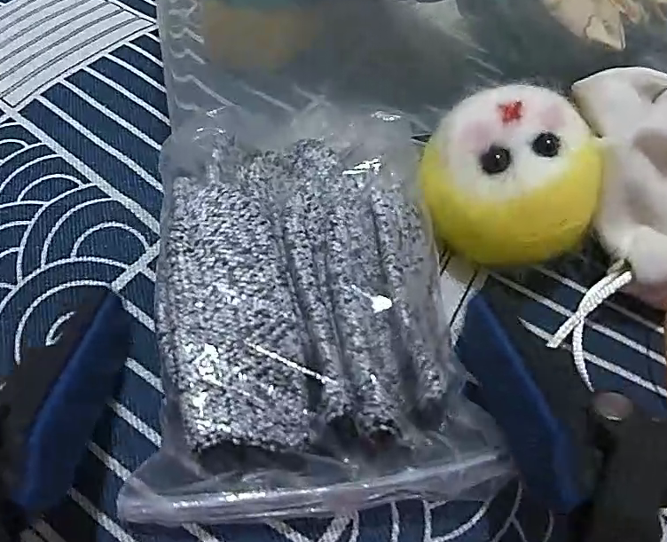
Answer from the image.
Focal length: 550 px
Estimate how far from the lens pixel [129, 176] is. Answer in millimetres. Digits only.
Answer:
143
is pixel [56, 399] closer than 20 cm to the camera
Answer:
Yes
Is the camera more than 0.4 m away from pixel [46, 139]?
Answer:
No
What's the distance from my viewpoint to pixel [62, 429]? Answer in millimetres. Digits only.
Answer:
80
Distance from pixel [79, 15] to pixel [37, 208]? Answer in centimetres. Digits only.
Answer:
10.5
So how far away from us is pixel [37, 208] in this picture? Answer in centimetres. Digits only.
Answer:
13.1
